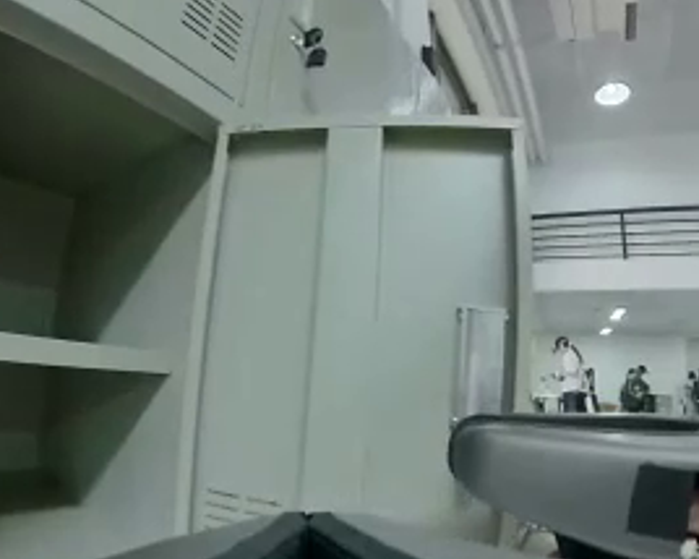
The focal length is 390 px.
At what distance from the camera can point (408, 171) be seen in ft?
1.057

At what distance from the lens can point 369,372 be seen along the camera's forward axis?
285 millimetres

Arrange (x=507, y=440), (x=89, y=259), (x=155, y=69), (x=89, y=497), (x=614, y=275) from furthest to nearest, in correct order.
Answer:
(x=614, y=275)
(x=89, y=259)
(x=89, y=497)
(x=155, y=69)
(x=507, y=440)

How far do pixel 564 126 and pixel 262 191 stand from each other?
6593 millimetres

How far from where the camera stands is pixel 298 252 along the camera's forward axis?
0.313m

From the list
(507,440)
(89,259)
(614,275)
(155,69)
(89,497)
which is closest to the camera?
(507,440)

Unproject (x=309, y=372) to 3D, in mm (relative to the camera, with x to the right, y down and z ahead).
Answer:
(-30, 69, 287)

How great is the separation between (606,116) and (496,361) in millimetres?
6517

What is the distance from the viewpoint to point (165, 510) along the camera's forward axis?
0.298 metres

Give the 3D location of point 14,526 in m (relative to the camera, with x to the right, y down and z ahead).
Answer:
(-0.370, 0.270, 0.293)

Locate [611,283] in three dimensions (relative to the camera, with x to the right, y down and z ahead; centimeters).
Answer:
(370.8, -1.1, 517.0)

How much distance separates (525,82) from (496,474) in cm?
581.8

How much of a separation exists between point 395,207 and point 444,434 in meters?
0.178

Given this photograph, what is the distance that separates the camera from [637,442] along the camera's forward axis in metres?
0.089

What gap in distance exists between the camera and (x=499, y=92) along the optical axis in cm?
499.2

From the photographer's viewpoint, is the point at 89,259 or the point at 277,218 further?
the point at 89,259

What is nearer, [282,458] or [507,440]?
[507,440]

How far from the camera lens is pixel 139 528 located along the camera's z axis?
31.2 cm

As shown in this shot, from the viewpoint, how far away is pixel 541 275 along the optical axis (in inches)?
229.12

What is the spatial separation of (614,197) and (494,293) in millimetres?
6535

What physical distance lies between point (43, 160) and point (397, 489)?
0.559 m

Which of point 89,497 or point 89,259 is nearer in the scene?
point 89,497

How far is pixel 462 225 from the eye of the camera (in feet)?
1.004
